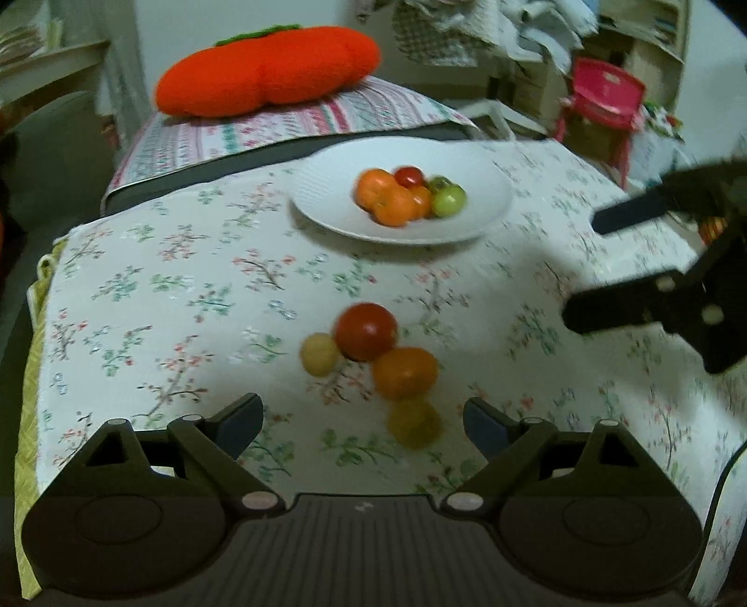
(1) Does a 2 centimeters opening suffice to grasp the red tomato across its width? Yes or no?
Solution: No.
